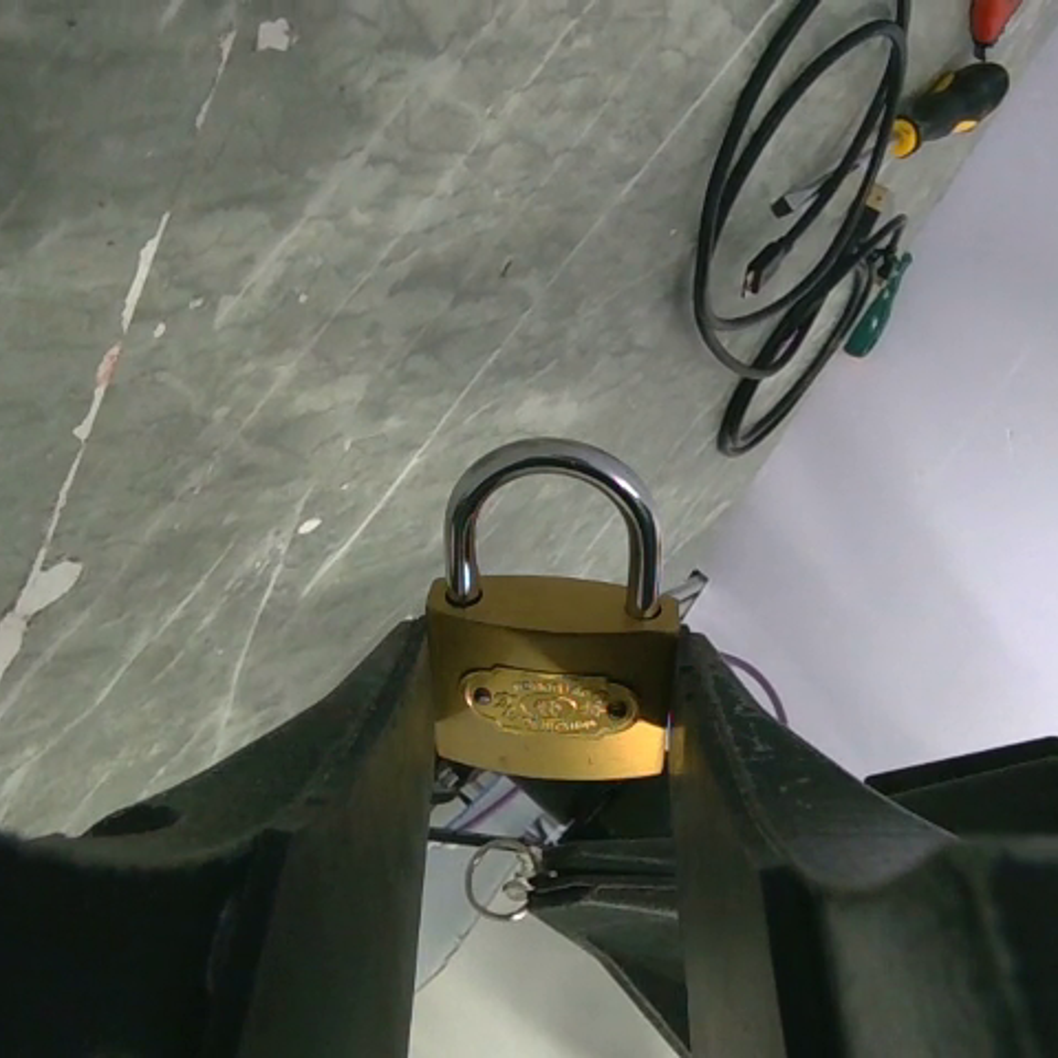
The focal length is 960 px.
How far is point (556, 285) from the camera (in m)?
0.306
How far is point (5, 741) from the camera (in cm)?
23.0
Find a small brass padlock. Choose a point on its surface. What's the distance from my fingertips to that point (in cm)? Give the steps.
Where the fingertips would meet: at (562, 647), depth ~ 14.9 cm
Small brass padlock: at (547, 644), depth ~ 13.4 cm
Ahead = object depth - fingertip depth = 13.4 - 14.9 = -1.5 cm
Right of the fingertips ~ -0.1 cm
Down from the fingertips ~ -0.2 cm
Total distance = sqrt(ahead**2 + right**2 + down**2) = sqrt((-1.5)**2 + (-0.1)**2 + (-0.2)**2) = 1.5 cm
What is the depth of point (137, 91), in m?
0.155
